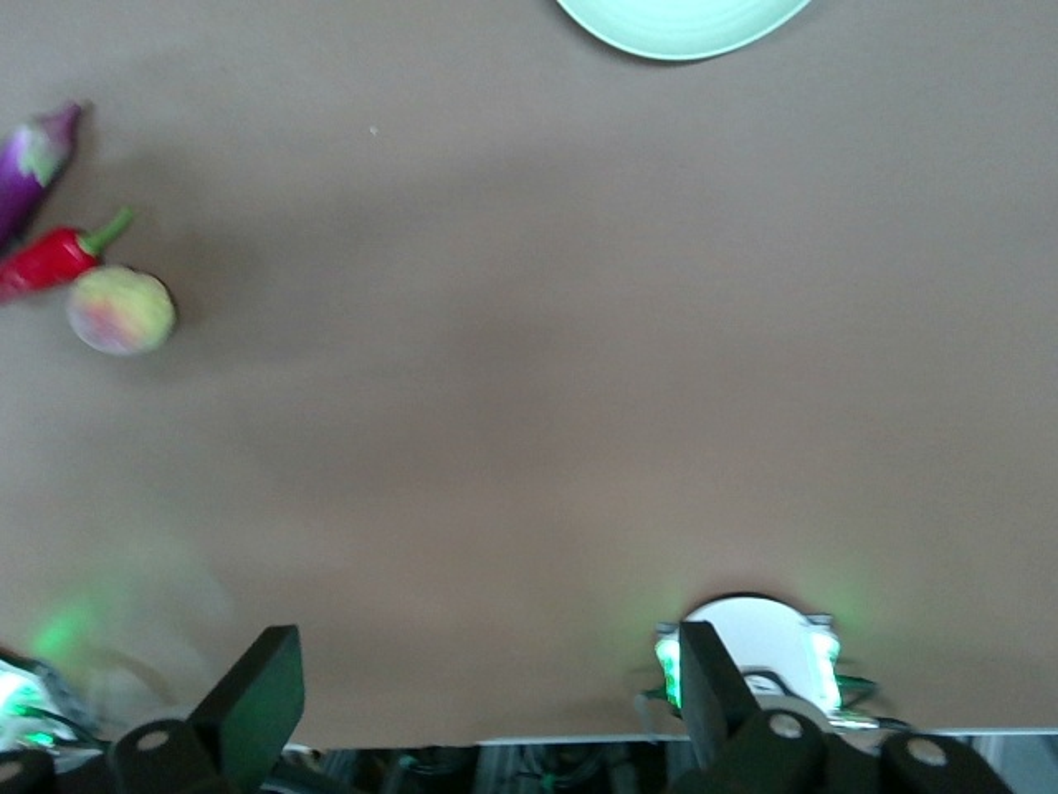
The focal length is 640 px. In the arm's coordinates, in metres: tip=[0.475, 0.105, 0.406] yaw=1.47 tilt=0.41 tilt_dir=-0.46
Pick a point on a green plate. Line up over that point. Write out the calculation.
Green plate: pixel (652, 28)
Going straight down, the gripper lands at: (588, 237)
Offset right in the picture ~ 0.039 m
Offset up in the picture ~ 0.147 m
Picture right, in the arm's axes = (cos(yaw), sin(yaw)) = (cos(1.47), sin(1.47)) = (0.101, 0.995)
Picture up, in the arm's axes = (-sin(yaw), cos(yaw)) = (-0.995, 0.101)
Move = offset right * picture right + offset up * picture up = 0.039 * (0.101, 0.995) + 0.147 * (-0.995, 0.101) = (-0.142, 0.054) m
Target = tip + move = (0.475, 0.105) + (-0.142, 0.054) = (0.333, 0.159) m
Distance to move = sqrt((-0.142)**2 + 0.054**2) = 0.152 m
Lined up before moving (within 0.02 m)? 0.152 >= 0.02, so no
